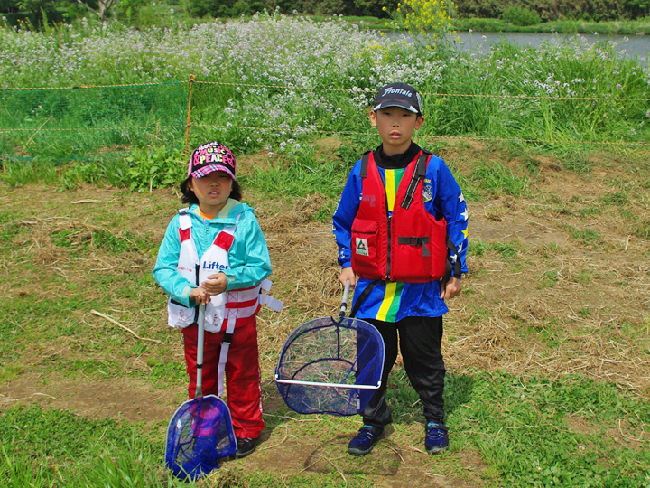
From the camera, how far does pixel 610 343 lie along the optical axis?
423cm

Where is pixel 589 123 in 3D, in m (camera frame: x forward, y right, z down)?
(8.72, 3.51, -1.60)

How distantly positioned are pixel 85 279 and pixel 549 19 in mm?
20443

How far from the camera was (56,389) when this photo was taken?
12.9 ft

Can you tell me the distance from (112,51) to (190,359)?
979 centimetres

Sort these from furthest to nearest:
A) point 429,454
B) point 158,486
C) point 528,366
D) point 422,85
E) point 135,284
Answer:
point 422,85
point 135,284
point 528,366
point 429,454
point 158,486

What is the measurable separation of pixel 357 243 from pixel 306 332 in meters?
0.47

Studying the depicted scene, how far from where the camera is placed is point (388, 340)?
3.17 metres

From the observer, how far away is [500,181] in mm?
7414

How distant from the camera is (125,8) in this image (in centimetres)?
2260

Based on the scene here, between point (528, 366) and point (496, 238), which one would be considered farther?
point (496, 238)

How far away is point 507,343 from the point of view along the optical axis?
430 centimetres

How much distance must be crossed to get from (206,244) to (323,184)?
4461 mm

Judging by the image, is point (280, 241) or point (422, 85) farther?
point (422, 85)

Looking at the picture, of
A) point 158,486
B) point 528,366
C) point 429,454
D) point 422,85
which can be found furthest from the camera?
point 422,85

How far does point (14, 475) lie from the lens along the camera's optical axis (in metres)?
2.74

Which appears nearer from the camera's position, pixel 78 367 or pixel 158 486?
pixel 158 486

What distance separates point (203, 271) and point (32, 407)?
5.15 ft

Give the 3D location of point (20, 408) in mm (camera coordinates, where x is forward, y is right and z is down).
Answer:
(3667, -1736, 934)

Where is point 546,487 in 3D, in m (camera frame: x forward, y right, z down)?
(2.93, 1.00, 1.10)

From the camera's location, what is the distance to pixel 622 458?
10.2 ft

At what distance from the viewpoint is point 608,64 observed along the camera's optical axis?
957 cm

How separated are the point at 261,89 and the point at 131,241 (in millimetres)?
4011
